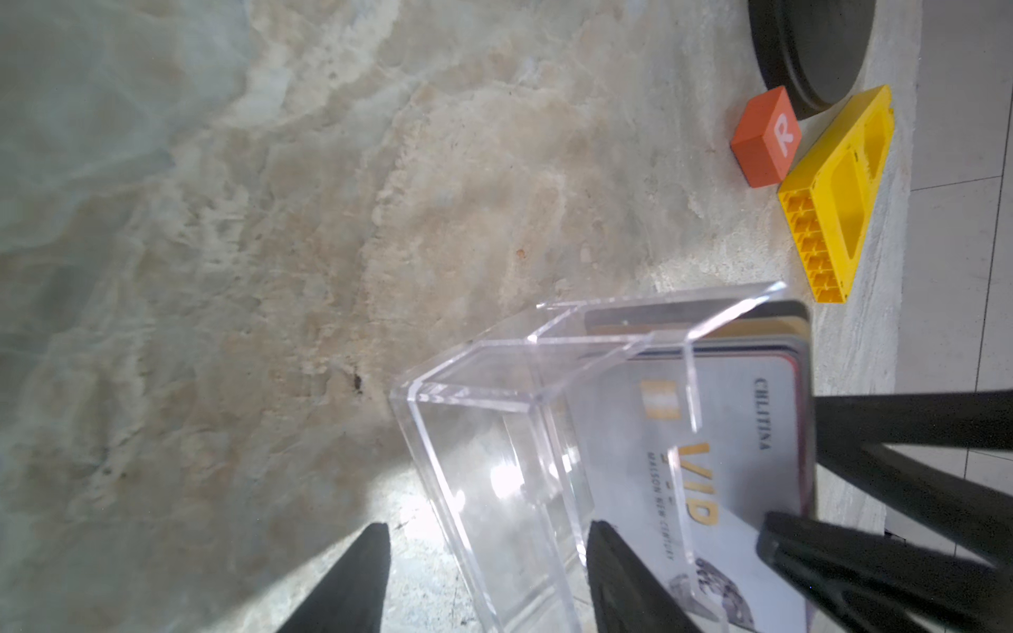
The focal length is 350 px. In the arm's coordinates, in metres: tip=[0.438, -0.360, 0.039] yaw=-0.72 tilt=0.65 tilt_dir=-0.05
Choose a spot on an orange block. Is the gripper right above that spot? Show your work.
Orange block: pixel (764, 140)
Going straight down, the gripper lands at: (448, 495)
Error right in the picture ≈ 0.163 m
Error up in the picture ≈ 0.134 m
Picture right, in the arm's axes = (cos(yaw), sin(yaw)) = (cos(-0.72), sin(-0.72)) = (0.752, -0.659)
Picture up, in the arm's axes = (-sin(yaw), cos(yaw)) = (0.659, 0.752)
Move = error right · picture right + error up · picture up = 0.163 · (0.752, -0.659) + 0.134 · (0.659, 0.752) = (0.211, -0.007) m
New position = tip + move = (0.438, -0.360) + (0.211, -0.007) = (0.649, -0.367) m
Length of the move = √(0.211² + (-0.007)²) = 0.211 m
Lined up (within 0.02 m)? 0.211 ≥ 0.02, so no
